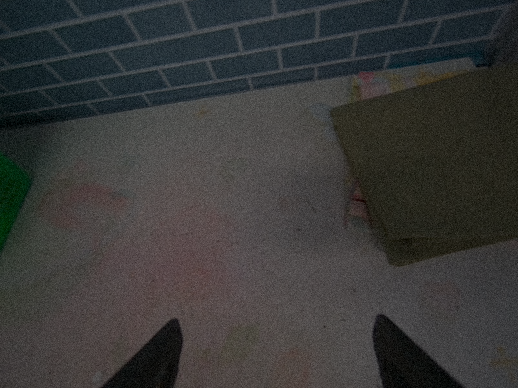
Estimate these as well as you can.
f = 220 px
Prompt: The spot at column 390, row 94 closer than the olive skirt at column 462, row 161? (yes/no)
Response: No

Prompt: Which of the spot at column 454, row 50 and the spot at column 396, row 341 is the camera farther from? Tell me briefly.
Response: My answer is the spot at column 454, row 50.

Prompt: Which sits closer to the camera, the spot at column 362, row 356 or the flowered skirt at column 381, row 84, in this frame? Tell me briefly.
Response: It's the spot at column 362, row 356.

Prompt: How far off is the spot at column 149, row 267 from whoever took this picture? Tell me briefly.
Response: Close to 302 mm.

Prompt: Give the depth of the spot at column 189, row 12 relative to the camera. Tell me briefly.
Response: I'd estimate 338 mm.

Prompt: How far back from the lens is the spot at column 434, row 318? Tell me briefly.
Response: About 210 mm.

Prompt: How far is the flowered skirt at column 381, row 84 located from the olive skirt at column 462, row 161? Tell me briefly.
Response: About 142 mm.

